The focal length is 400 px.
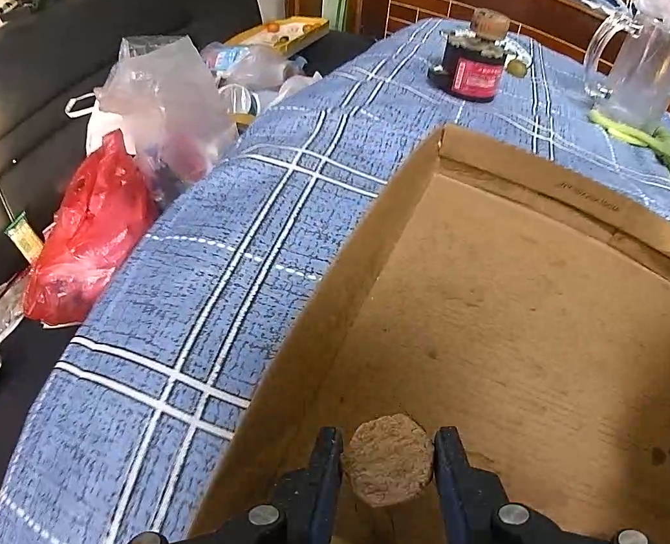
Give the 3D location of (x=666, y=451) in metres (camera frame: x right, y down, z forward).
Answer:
(0.164, 0.084, 0.131)

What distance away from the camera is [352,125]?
10.63 inches

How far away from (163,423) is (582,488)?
0.18 metres

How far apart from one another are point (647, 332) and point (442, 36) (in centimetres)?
44.0

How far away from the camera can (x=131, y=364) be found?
6.00 inches

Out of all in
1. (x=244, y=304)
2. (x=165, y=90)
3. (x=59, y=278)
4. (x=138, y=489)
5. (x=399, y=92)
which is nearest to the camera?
(x=138, y=489)

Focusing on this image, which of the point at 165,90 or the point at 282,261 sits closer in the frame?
the point at 282,261

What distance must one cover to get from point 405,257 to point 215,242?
98mm

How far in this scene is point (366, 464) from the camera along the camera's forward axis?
10.4cm

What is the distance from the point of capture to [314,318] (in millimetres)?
144

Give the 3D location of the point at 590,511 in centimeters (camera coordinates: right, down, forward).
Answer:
(10.5, 9.7, 11.7)

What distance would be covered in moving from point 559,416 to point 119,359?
0.645ft

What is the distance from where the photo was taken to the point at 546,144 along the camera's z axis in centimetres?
29.6

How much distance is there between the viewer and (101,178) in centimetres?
49.4

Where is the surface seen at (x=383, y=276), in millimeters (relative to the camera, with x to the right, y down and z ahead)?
(24, 2, 196)

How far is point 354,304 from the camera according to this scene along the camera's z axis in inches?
6.88

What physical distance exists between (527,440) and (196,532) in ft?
0.43

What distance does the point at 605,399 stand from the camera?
0.15 meters

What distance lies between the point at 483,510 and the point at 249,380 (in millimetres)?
112

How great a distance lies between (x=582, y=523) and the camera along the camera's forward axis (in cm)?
11.4

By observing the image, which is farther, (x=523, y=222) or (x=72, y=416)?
(x=523, y=222)

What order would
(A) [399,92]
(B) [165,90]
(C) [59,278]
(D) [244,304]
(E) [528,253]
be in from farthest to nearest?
1. (B) [165,90]
2. (C) [59,278]
3. (A) [399,92]
4. (E) [528,253]
5. (D) [244,304]

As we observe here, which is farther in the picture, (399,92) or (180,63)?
(180,63)
